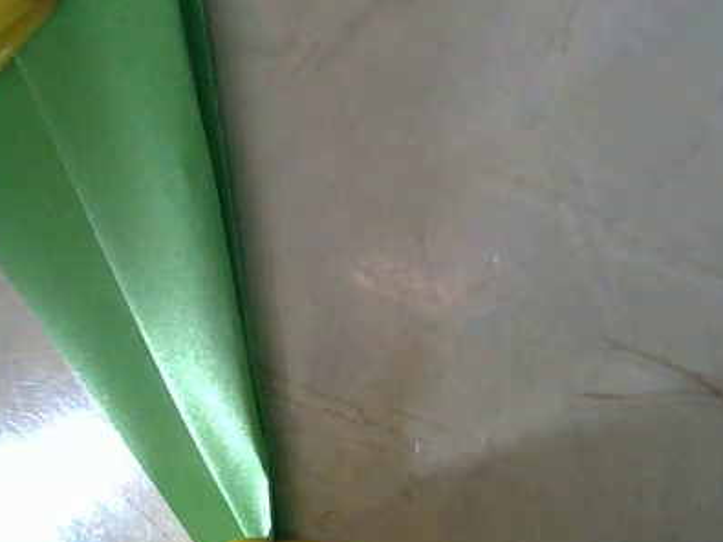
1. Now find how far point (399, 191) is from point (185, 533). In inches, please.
2.7 inches
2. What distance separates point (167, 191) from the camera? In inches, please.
2.9 inches
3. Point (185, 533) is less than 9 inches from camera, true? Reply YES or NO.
YES
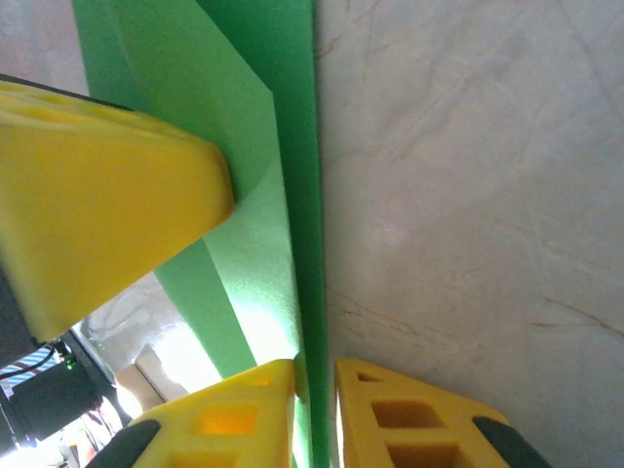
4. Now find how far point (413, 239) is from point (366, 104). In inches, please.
1.0 inches
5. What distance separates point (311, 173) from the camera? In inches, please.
3.1 inches
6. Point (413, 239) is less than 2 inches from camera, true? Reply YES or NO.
NO
